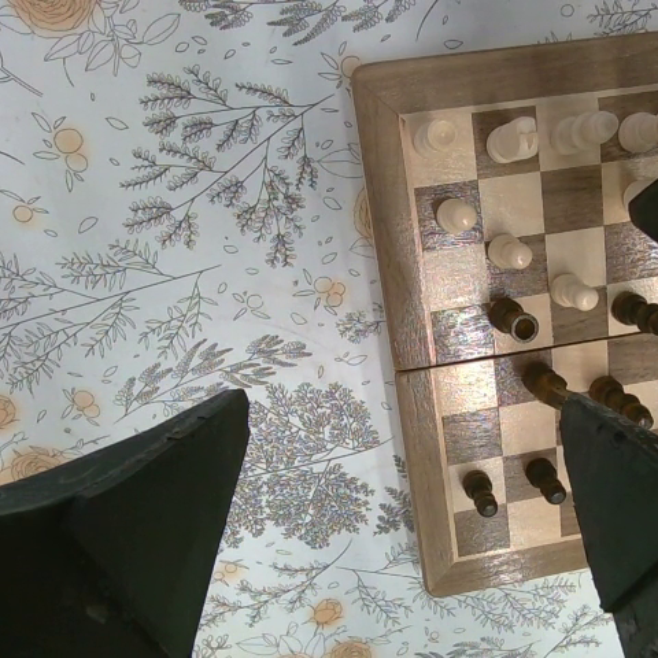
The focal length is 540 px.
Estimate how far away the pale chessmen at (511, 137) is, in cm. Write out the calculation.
Real size ≈ 1.5 cm
Edge pixels: (508, 124), (517, 159)
Size in the image = √((517 - 508)² + (159 - 124)²) = 36 px
Distance = focal length × real size / size in the image = 540 × 1.5 / 36 = 22.5 cm
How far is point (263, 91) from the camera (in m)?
0.26
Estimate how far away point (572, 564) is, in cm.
31.8
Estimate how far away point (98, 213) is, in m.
0.26
